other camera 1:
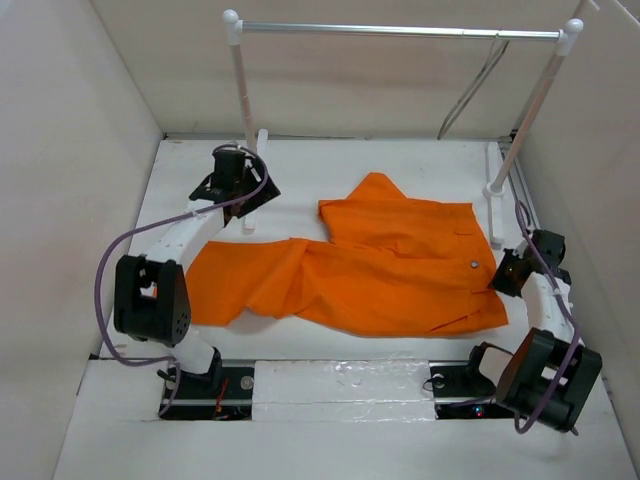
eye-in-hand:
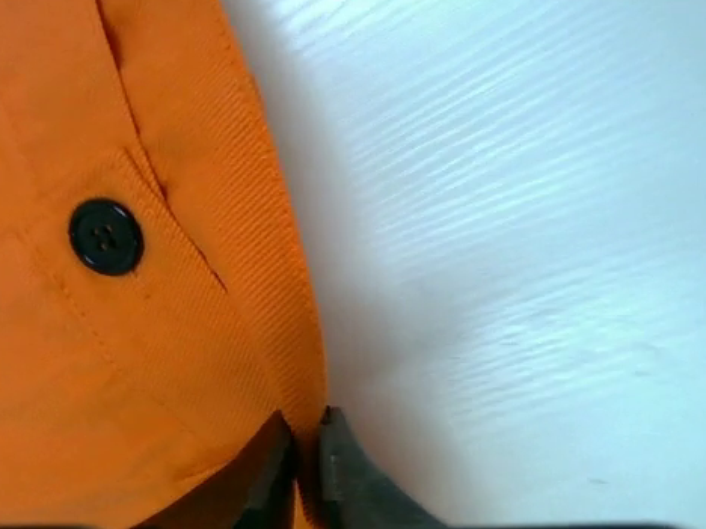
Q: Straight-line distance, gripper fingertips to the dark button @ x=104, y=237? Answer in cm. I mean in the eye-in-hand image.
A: 7.5 cm
